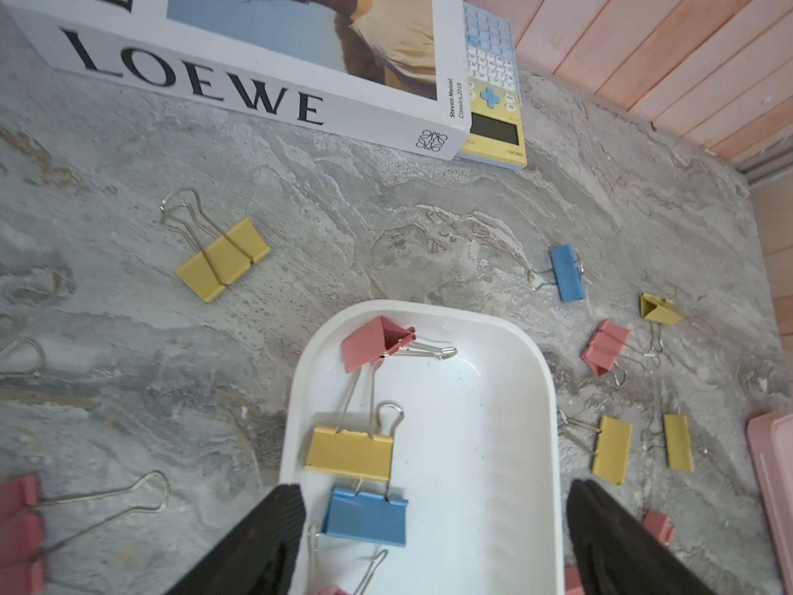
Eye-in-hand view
> Give me the in-plane correction for aiming the gripper at the box at (366,77). I need it in cm.
left 4.9 / up 11.6
> Robot, is the pink clip at (375,341) under 20 centimeters from your finger tips? True or false?
true
> Which way must you shift to be aligned with the yellow clip at (676,422): left or right?
right
